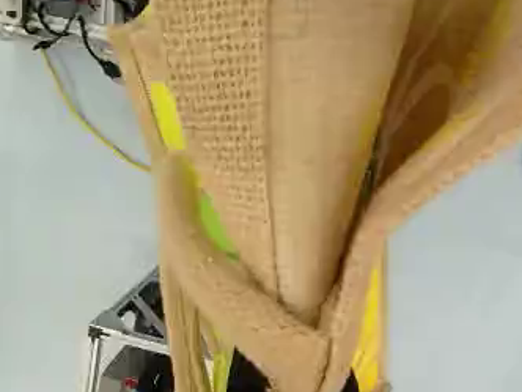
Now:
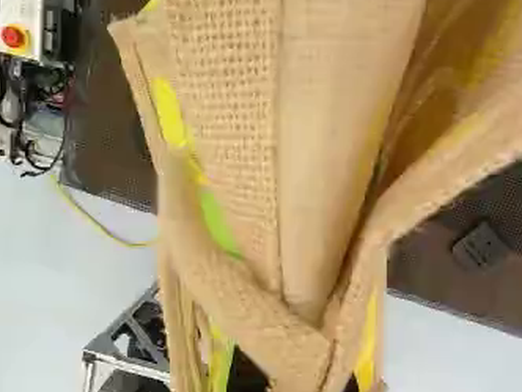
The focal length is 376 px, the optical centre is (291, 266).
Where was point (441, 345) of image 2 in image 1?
[483, 269]
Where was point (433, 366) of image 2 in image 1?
[475, 292]
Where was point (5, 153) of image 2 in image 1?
[17, 15]
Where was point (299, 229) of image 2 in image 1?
moved
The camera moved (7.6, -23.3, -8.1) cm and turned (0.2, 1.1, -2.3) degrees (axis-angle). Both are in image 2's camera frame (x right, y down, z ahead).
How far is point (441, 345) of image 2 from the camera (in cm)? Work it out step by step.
In image 1: (483, 269)
Lens distortion: small
Corrected for the turn = (483, 269) rotated by (-0.2, -1.1, 2.3) degrees = (474, 278)
Disparity in y = 278 - 345 = -67 px
Pixels from centre = 278 - 266 = 12 px
Depth = (focal length · move down - pixels from centre · move ahead) / disparity = (376 · (-23.3) - 12 · (-8.1)) / (-67) = (-8760.8 - (-97.2)) / (-67) = -8663.6 / (-67) = 129.3 cm
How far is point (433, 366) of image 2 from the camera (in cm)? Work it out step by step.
In image 1: (475, 292)
Lens distortion: small
Corrected for the turn = (475, 292) rotated by (-0.2, -1.1, 2.3) degrees = (465, 300)
Disparity in y = 300 - 366 = -66 px
Pixels from centre = 300 - 266 = 34 px
Depth = (focal length · move down - pixels from centre · move ahead) / disparity = (376 · (-23.3) - 34 · (-8.1)) / (-66) = (-8760.8 - (-275.4)) / (-66) = -8485.4 / (-66) = 128.6 cm
